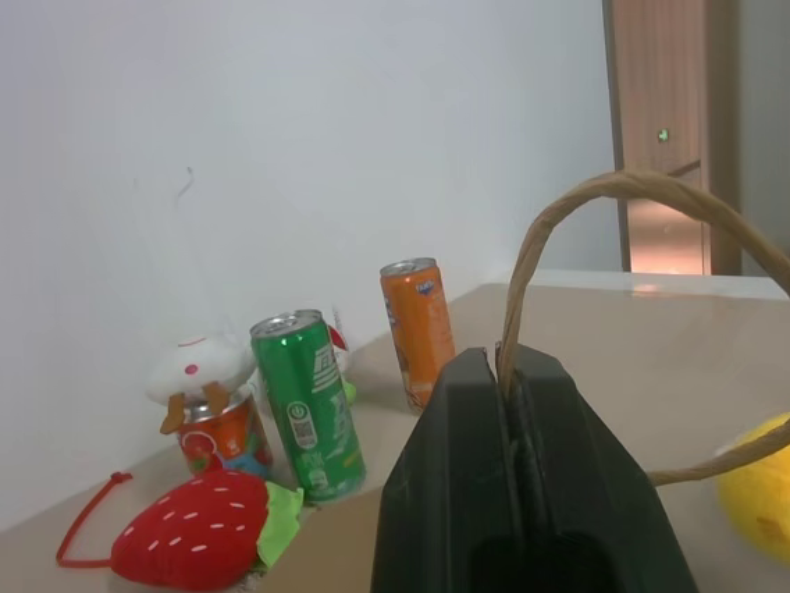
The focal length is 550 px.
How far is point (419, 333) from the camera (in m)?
0.500
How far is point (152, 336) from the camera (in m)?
0.537
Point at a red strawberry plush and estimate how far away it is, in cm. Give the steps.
Position in the image: (227, 521)
Edge pixels: (182, 484), (230, 583)
Size in pixels = sqrt((230 - 182)^2 + (583 - 484)^2) = 110 px
Physical size: about 7.6 cm
Distance = focal length * physical size / size in pixels = 550 * 7.6 / 110 = 38.0 cm
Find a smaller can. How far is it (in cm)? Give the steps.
Position in the image: (227, 439)
Edge pixels: (184, 455), (262, 430)
Size in pixels = sqrt((262 - 184)^2 + (455 - 430)^2) = 82 px
Physical size: about 6.0 cm
Distance = focal length * physical size / size in pixels = 550 * 6.0 / 82 = 40.2 cm
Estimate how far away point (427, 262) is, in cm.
52.2
